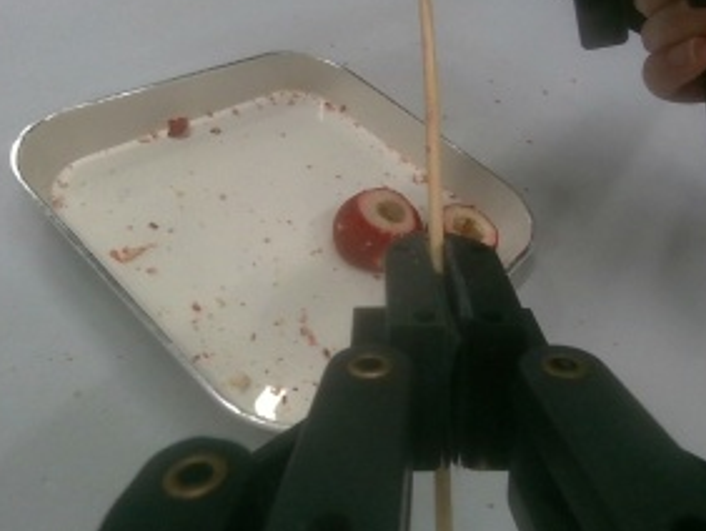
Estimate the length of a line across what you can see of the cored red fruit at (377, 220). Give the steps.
Real span ≈ 3.2 cm
Endpoints: (342, 257), (401, 195)
Apparent span = √((401 − 342)² + (257 − 195)²) = 86 px
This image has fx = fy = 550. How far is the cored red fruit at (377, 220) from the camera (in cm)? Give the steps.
Distance from the camera = focal length × real span / apparent span = 550 × 3.2 / 86 = 20.5 cm
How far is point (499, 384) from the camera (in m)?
0.077
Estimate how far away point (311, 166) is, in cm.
23.1
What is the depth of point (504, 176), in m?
0.271
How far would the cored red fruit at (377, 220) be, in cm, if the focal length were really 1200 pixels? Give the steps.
Distance from the camera = focal length × real span / apparent span = 1200 × 3.2 / 86 = 44.7 cm
